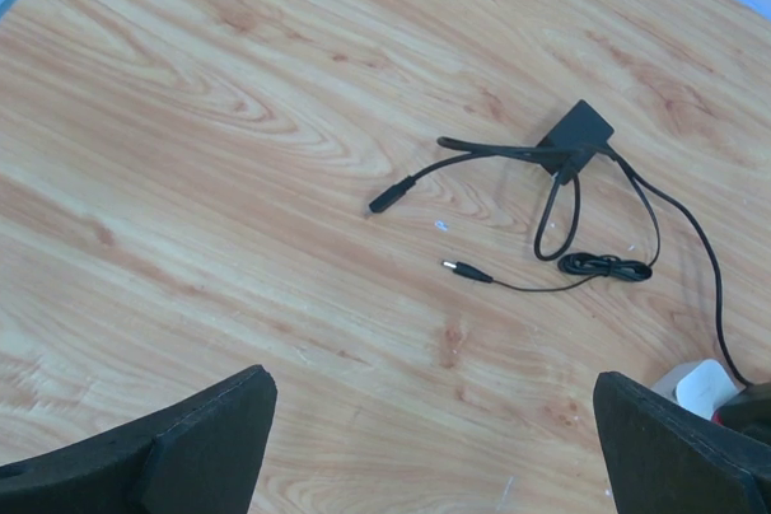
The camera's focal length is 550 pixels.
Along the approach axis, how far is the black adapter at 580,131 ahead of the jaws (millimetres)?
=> The black adapter at 580,131: 263 mm.
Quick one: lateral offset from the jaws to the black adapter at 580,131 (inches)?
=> I'd say 3.8 in to the right.
